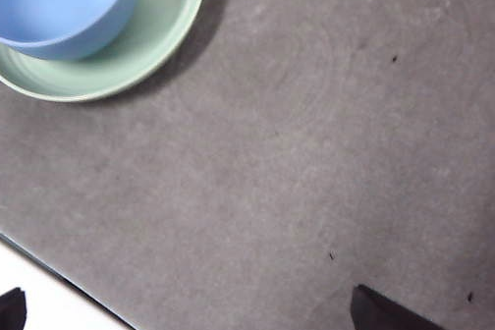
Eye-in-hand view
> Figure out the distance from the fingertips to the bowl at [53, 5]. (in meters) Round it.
The gap is 0.34m.
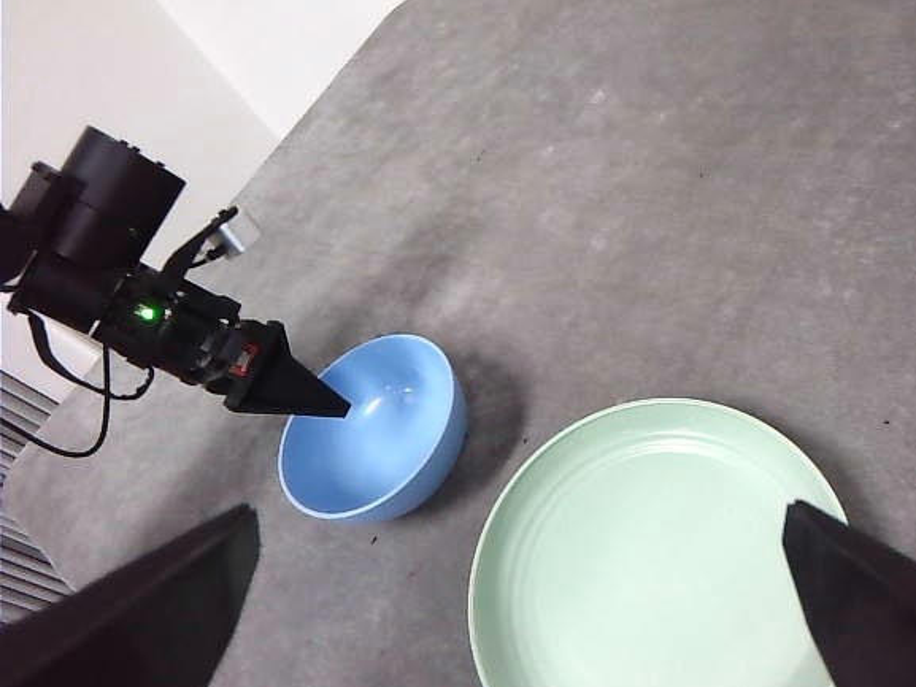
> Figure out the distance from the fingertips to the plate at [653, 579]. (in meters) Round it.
The gap is 0.28m.
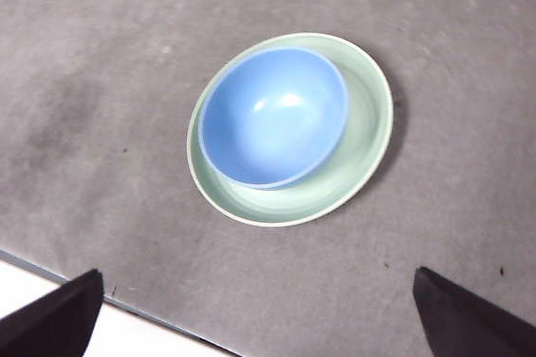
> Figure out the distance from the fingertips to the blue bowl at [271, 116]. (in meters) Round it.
The gap is 0.33m.
